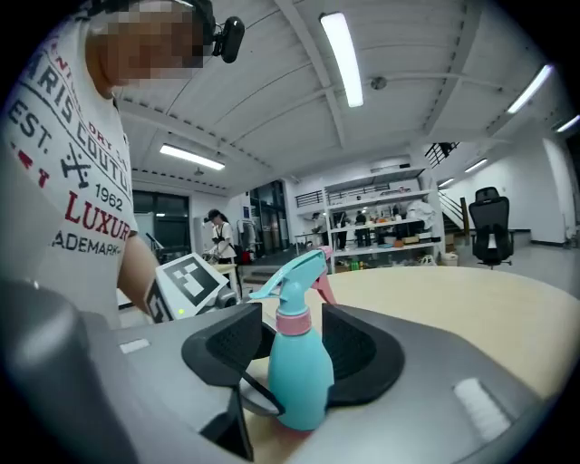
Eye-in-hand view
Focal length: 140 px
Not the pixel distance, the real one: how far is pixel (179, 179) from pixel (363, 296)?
roughly 434cm
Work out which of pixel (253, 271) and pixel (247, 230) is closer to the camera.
pixel (253, 271)
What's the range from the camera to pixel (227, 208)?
roughly 434cm
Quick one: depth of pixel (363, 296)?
roughly 42cm
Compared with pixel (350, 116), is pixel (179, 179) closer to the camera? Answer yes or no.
no
